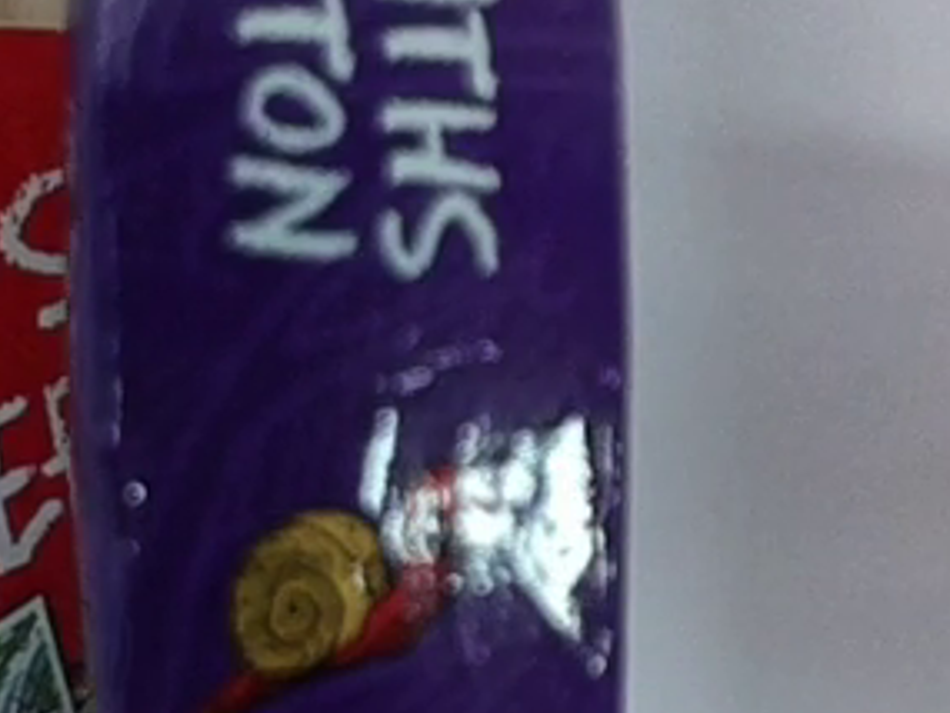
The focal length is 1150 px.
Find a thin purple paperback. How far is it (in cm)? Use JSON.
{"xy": [355, 141], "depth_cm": 5.0}
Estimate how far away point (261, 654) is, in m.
0.05
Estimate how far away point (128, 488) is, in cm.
5.1
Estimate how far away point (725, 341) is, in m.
0.39
